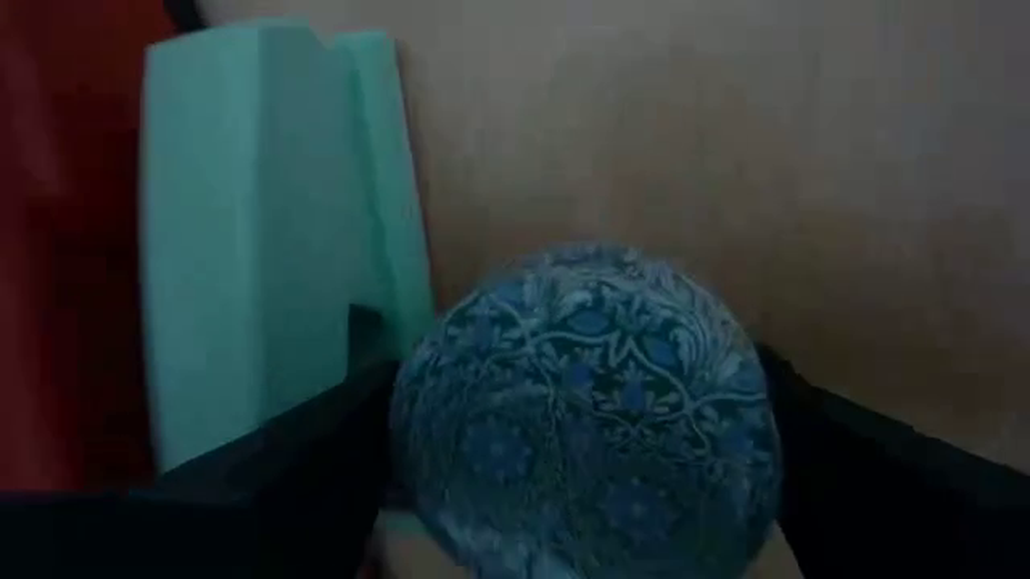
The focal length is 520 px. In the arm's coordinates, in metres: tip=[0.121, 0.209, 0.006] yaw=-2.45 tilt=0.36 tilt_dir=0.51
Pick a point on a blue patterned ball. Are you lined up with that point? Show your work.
Blue patterned ball: pixel (583, 407)
Going straight down, the gripper lands at: (568, 380)
Gap right in the picture ≈ 0.011 m
Gap up in the picture ≈ 0.013 m, ignoring height (the point only appears below the landing spot because of the viewpoint)
Picture right, in the arm's axes = (cos(yaw), sin(yaw)) = (cos(-2.45), sin(-2.45)) = (-0.770, -0.638)
Picture up, in the arm's axes = (-sin(yaw), cos(yaw)) = (0.638, -0.770)
Move = gap right × picture right + gap up × picture up = 0.011 × (-0.770, -0.638) + 0.013 × (0.638, -0.770) = (0.000, -0.017) m
Target = tip + move = (0.121, 0.209) + (0.000, -0.017) = (0.121, 0.192) m
Length of the move = √(0.000² + (-0.017)²) = 0.017 m
Lined up (within 0.02 m)? 0.017 < 0.02, so yes
